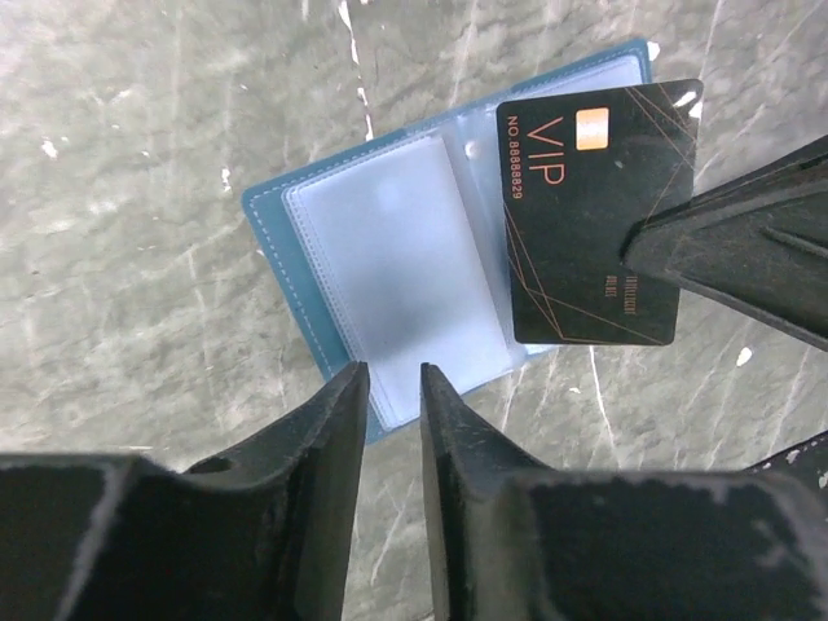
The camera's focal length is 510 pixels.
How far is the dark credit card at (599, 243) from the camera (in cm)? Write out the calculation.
Physical size ≈ 8.0 cm
Edge pixels: (599, 91), (599, 343)
Apparent size = 343 − 91 = 252 px
Depth = focal length × physical size ÷ apparent size = 510 × 8.0 ÷ 252 = 16.2 cm
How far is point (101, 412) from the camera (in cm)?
16.5
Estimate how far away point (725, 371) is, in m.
0.257
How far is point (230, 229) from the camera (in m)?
0.163
